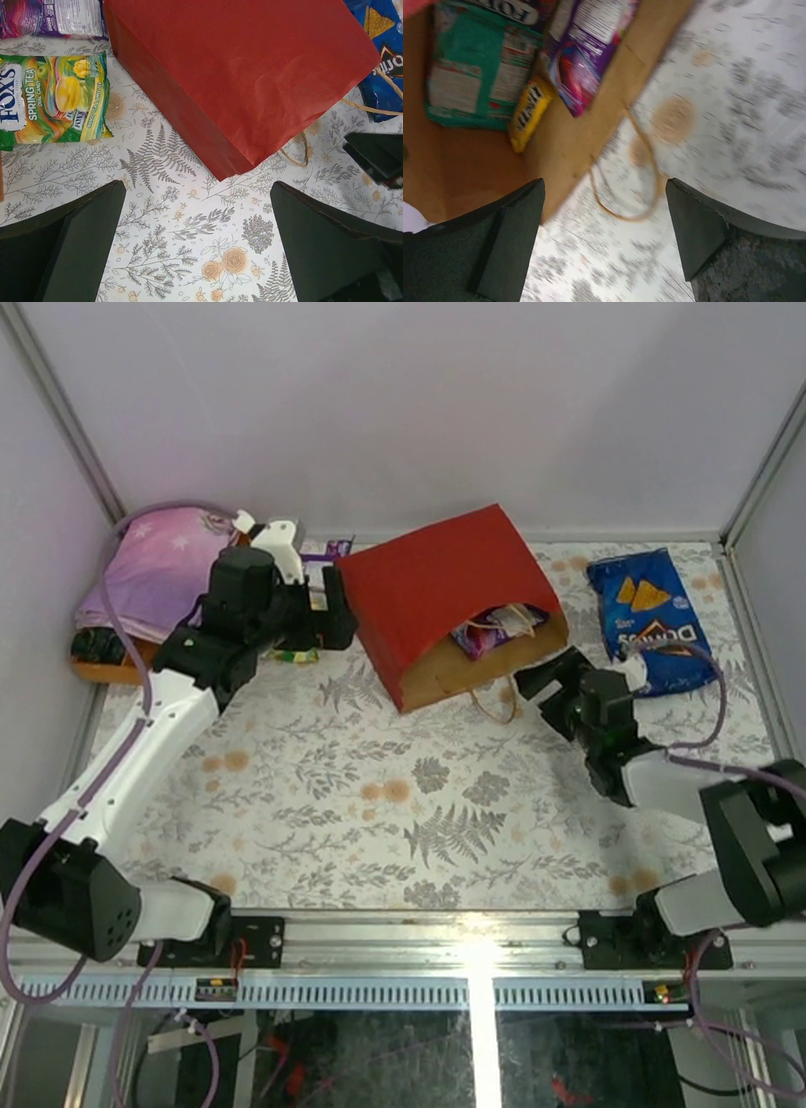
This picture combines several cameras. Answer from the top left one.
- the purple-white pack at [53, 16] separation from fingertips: 364mm
